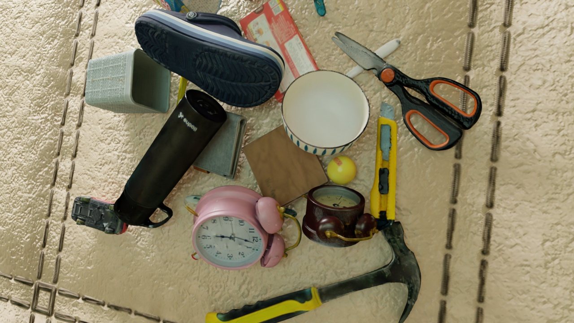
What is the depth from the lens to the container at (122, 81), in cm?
69.2
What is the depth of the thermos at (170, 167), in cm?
63.2
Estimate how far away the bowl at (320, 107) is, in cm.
56.4
